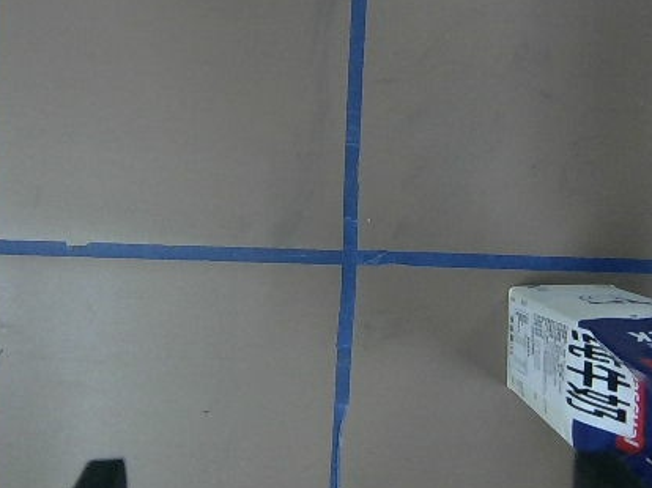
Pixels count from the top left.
Input: How far off is the surface at 296,57 from whoever took this picture?
Output: 48.2 centimetres
Input: How far is the surface at 191,292 from me, looking through this camera?
Output: 49.5 centimetres
Input: Using depth, how far is the surface at 172,422 from the surface at 153,479?
Output: 4.2 centimetres
Input: the surface at 7,367 further than 40 centimetres from cam
True or false?
Output: true
Input: What's the depth of the surface at 544,51 in this frame?
Output: 49.6 centimetres
